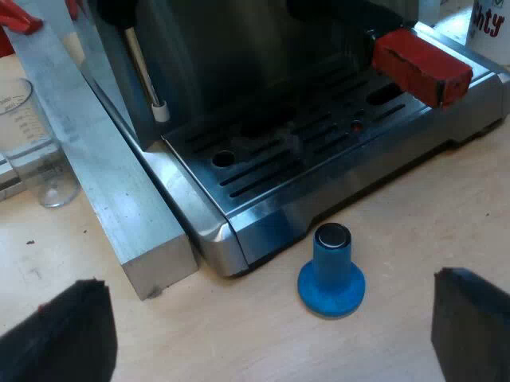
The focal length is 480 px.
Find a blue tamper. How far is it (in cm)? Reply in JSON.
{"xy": [331, 270], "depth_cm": 33.0}
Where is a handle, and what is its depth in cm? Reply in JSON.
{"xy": [421, 65], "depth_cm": 22.4}
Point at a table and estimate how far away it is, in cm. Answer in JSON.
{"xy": [239, 334], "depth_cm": 35.6}
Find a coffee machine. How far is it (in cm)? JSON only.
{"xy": [263, 48], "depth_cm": 42.4}
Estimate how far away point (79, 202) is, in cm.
46.2
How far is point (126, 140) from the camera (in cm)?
44.2
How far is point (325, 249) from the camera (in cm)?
31.5
